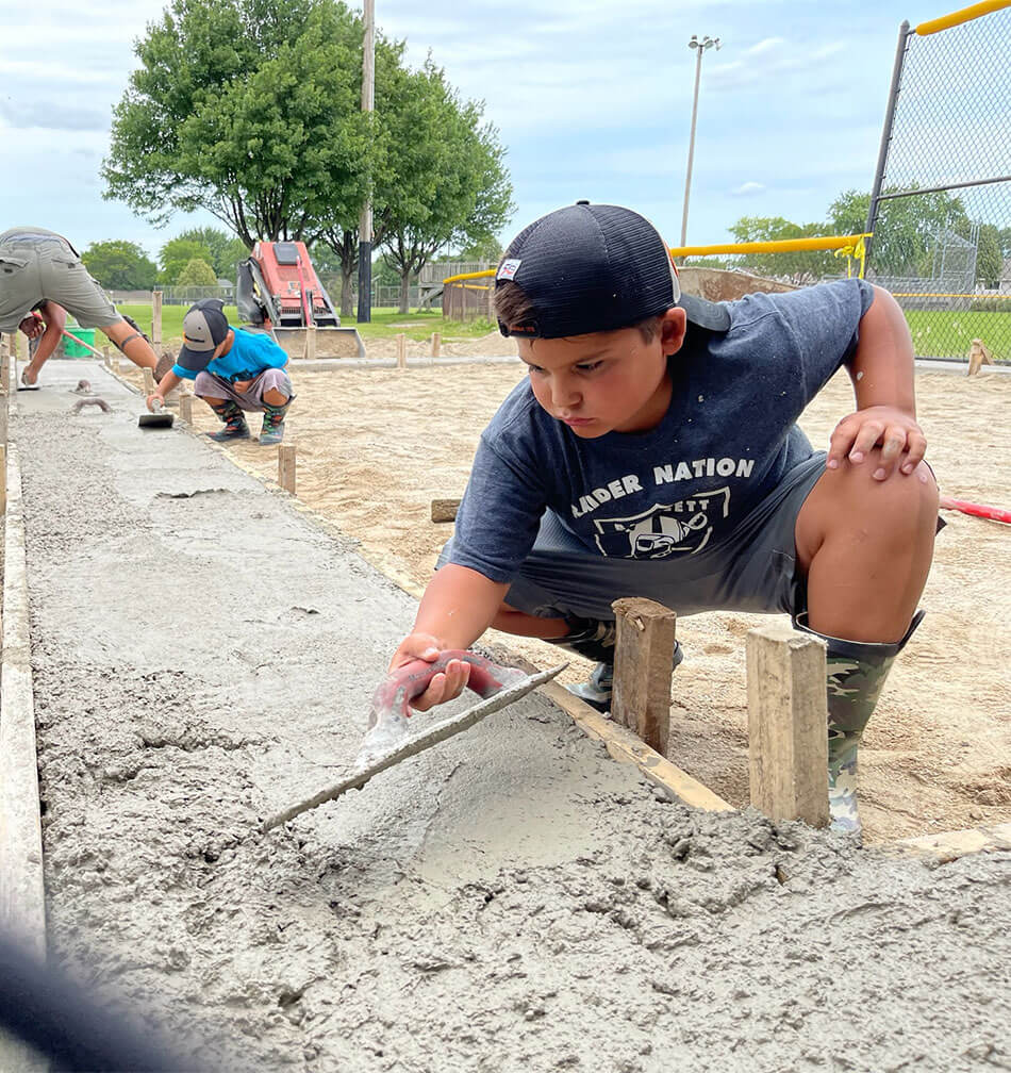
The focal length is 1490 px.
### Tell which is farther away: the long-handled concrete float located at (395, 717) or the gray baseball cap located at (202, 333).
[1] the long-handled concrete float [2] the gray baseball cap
2

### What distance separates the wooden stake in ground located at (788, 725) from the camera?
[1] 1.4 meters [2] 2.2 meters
1

